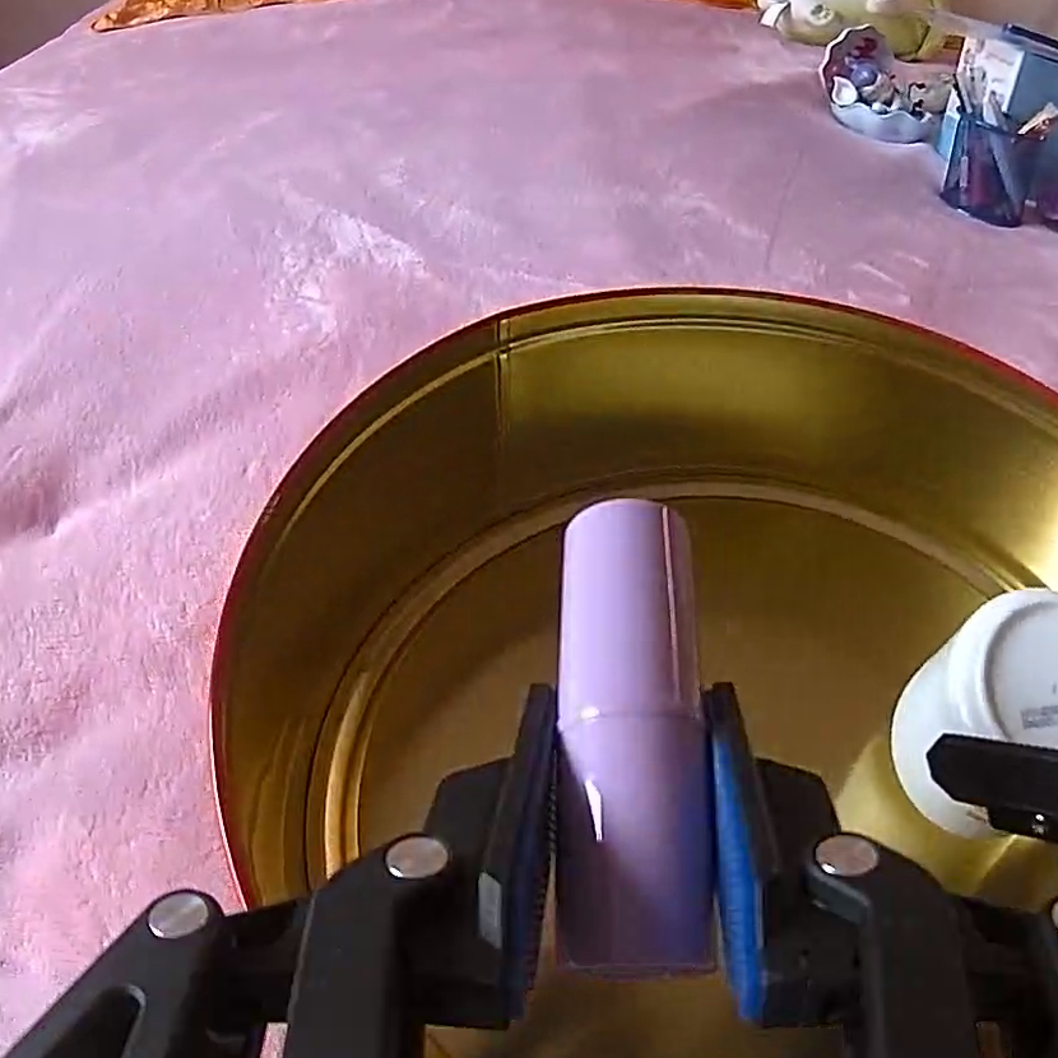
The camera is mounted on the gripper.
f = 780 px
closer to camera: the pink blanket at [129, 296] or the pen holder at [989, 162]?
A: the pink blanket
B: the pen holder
A
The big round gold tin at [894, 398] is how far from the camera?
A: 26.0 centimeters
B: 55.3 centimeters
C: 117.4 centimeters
A
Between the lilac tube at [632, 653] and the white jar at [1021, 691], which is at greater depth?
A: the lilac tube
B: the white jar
B
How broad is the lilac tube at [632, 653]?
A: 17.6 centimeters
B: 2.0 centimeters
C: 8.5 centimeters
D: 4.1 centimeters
B
